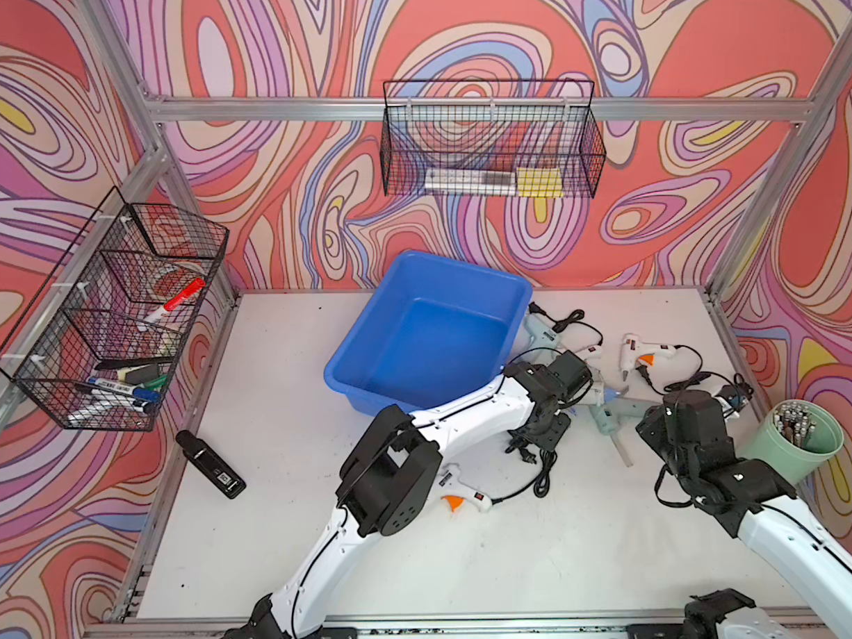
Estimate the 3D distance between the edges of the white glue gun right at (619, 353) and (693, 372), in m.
0.160
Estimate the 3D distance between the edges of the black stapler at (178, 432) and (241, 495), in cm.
15.9
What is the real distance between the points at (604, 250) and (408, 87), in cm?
56.9
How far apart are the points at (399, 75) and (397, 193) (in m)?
0.238
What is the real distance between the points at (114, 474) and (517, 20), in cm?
100.1
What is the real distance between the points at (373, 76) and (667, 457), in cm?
78.4
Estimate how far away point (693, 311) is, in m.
1.205
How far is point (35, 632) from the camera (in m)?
0.683
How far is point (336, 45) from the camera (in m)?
0.858
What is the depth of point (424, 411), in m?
0.605
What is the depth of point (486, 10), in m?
0.827
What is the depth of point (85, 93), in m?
0.784
